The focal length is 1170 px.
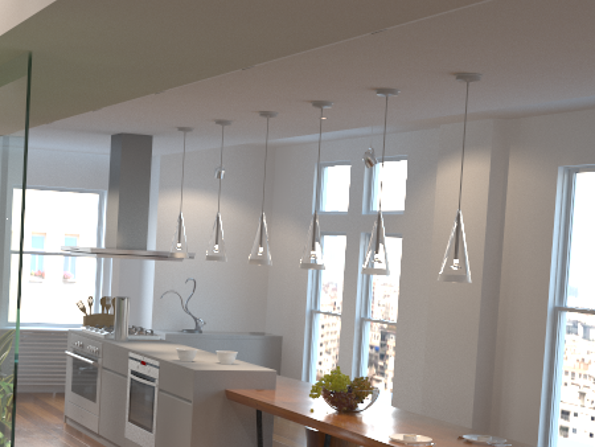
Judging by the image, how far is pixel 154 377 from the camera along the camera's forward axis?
8203 millimetres

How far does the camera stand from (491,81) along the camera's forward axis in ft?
19.6

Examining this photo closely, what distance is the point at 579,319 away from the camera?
331 inches

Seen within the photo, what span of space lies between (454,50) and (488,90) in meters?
1.21

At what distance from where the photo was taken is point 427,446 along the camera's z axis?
5.91 m

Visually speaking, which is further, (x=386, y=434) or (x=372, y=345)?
(x=372, y=345)

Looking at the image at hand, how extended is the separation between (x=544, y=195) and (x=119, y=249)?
3.31m

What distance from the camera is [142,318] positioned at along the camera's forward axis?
12266 millimetres

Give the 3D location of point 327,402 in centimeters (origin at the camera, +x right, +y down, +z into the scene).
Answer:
(18, 106, 694)

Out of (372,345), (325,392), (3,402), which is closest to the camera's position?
(3,402)

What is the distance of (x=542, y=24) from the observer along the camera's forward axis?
178 inches

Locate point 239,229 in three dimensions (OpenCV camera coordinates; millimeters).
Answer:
(-610, 64, 12462)

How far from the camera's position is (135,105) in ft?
25.0

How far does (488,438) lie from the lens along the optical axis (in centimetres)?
616

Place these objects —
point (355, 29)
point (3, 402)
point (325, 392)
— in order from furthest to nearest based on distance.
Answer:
point (325, 392) → point (3, 402) → point (355, 29)

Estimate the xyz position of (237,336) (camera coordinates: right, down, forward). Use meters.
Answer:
(-0.61, 1.16, 11.99)

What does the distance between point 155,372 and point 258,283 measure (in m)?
4.43

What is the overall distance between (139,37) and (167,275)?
862 cm

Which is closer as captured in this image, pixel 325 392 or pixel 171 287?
pixel 325 392

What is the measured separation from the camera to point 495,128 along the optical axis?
29.9 ft

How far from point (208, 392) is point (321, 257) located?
1.29 m

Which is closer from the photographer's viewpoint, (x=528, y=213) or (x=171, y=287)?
(x=528, y=213)

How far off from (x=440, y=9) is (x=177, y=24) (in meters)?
0.76
